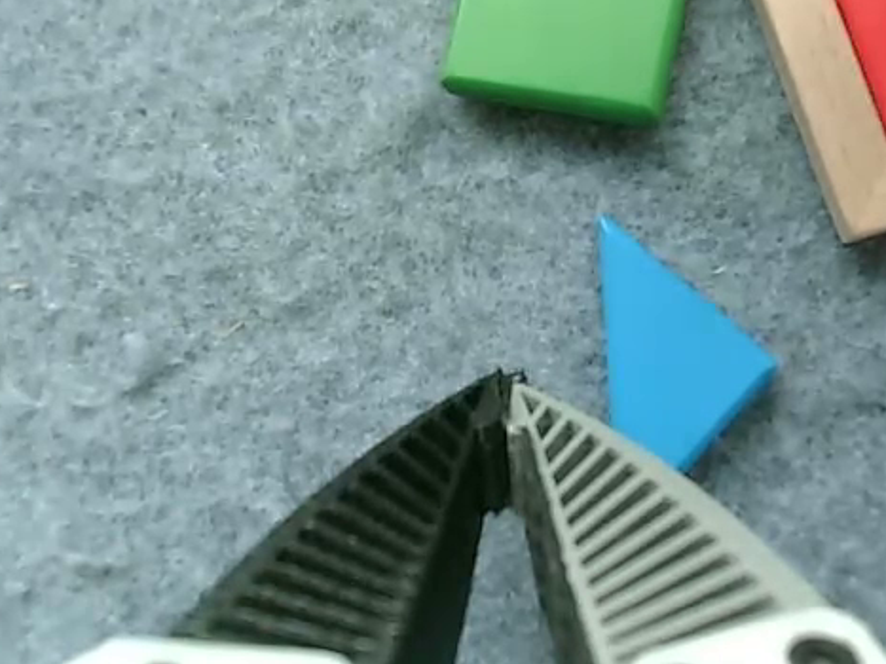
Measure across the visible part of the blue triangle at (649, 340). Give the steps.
True size: about 2.0 cm
Edges: (609, 390), (693, 288)
Size in the image = sqrt((693 - 609)^2 + (390 - 288)^2) = 132 px
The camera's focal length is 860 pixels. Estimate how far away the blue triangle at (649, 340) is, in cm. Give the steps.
Distance from the camera = focal length * true size / size in the image = 860 * 2.0 / 132 = 13.0 cm
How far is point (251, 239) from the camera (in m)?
0.149
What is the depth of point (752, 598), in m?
0.080
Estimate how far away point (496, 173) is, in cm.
14.2
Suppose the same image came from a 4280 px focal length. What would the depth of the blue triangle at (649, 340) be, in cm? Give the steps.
Distance from the camera = focal length * true size / size in the image = 4280 * 2.0 / 132 = 64.8 cm
